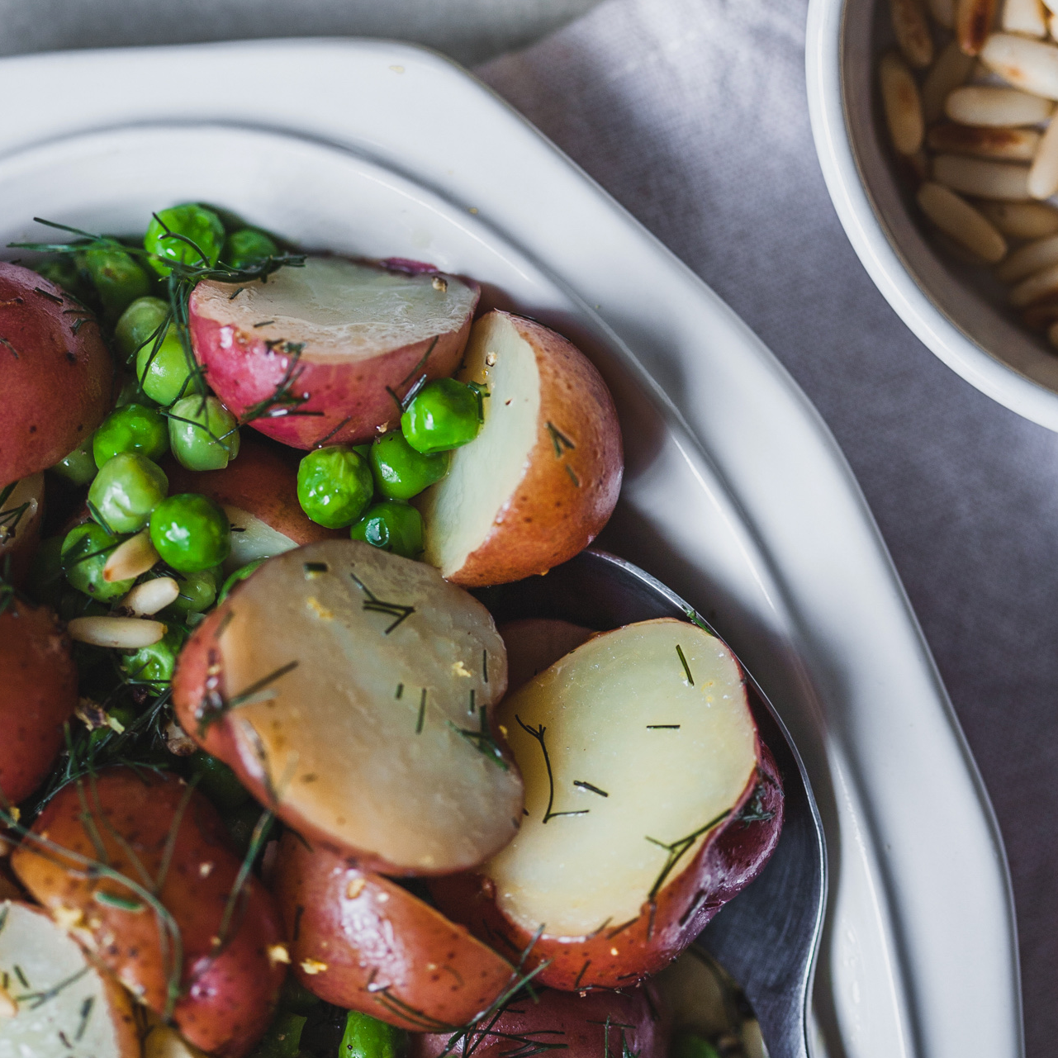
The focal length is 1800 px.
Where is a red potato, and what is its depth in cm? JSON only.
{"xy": [628, 806], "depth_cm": 19.5}
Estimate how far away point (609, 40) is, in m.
0.238
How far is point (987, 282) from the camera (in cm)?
23.8
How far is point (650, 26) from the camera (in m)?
0.238
